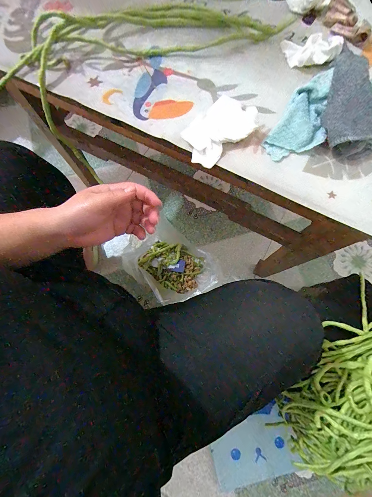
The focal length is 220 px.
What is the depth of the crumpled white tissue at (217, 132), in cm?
30.4
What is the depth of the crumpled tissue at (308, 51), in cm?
33.5
